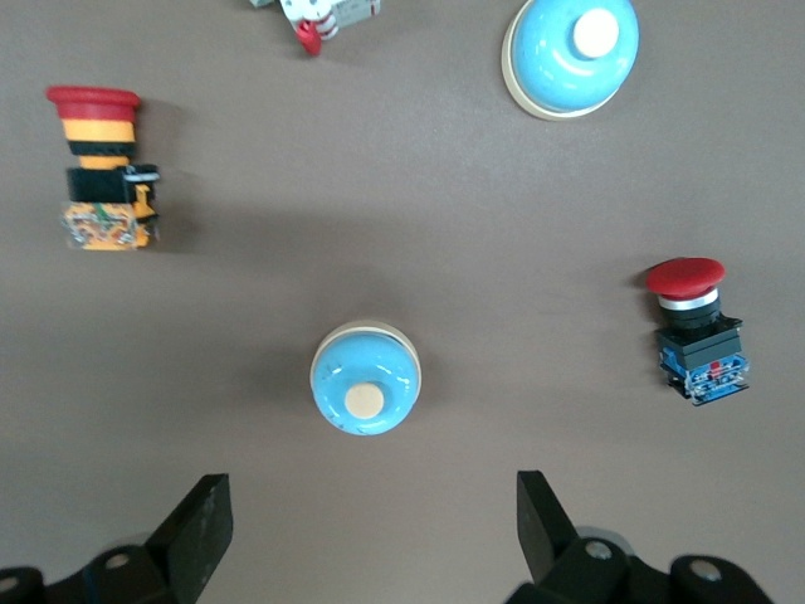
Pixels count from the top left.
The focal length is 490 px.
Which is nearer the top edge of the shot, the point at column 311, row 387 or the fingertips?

The point at column 311, row 387.

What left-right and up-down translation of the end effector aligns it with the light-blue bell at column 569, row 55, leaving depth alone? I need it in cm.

Right by 8.6 centimetres and up by 16.5 centimetres.

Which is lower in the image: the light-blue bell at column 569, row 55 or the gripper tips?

The gripper tips.

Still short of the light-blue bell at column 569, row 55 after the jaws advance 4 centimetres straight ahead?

Yes.

